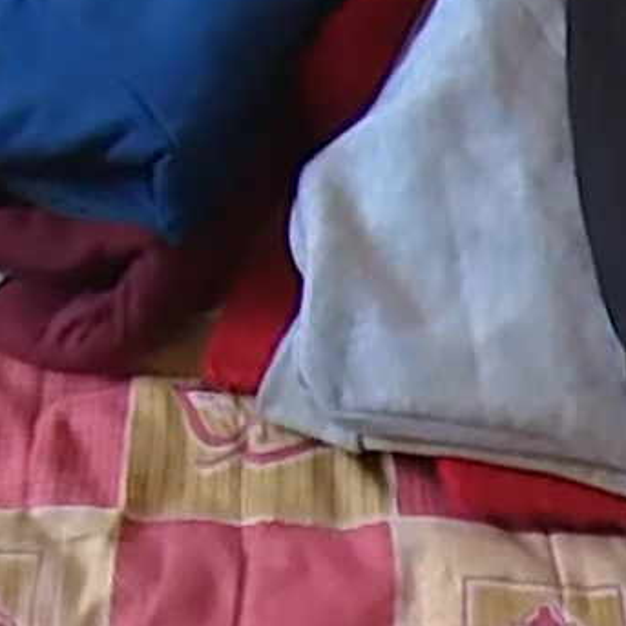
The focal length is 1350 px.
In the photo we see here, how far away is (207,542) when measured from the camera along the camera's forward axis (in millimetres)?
494

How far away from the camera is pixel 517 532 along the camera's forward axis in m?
0.49

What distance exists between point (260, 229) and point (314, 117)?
0.06m

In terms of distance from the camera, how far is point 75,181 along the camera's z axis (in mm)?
533

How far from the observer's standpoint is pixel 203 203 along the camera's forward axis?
21.05 inches

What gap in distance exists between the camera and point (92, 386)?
54.7cm

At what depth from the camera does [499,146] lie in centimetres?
51.4

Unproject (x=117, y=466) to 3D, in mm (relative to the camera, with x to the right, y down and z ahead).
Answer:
(-73, 57, 514)

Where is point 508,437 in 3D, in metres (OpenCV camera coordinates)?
(0.066, 0.042, 0.454)

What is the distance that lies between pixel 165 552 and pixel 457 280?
0.14 metres

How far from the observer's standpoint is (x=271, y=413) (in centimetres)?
52.0

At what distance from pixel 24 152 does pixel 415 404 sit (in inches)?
7.16

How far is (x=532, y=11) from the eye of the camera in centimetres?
55.3

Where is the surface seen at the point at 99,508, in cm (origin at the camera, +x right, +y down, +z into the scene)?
(-7.8, 7.1, 50.0)

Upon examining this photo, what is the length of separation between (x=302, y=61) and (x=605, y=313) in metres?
0.18

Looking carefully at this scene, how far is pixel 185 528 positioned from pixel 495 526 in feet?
0.37

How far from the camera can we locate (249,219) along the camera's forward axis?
565 mm

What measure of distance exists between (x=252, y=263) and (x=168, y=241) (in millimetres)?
53
